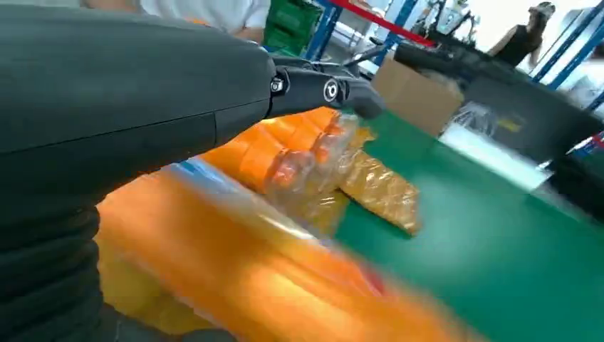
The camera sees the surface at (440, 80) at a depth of 0.71 m.
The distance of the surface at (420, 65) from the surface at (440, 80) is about 0.06 m.
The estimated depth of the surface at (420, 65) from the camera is 0.71 m.
